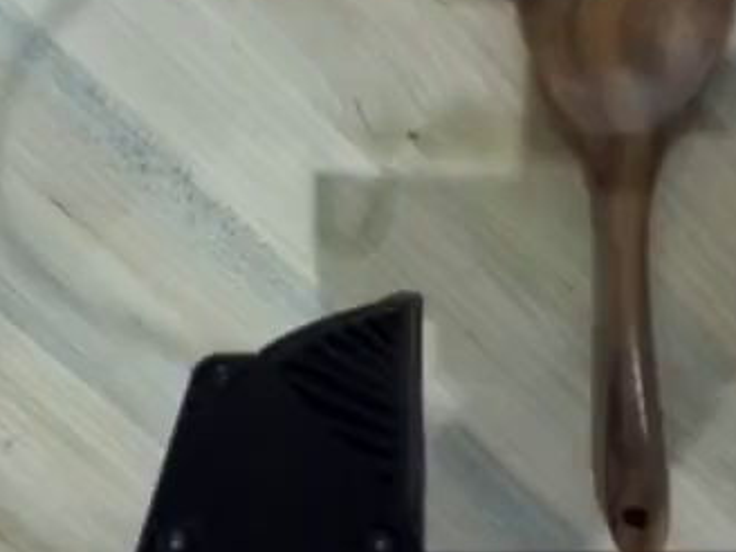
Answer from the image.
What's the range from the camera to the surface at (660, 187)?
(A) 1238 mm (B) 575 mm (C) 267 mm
C
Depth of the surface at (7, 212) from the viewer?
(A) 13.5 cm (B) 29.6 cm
B
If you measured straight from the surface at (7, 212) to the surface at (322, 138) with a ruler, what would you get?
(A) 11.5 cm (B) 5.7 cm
A
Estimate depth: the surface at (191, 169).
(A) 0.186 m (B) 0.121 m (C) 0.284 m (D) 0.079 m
C
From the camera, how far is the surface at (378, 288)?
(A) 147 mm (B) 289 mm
B
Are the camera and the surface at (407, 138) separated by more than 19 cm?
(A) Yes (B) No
A
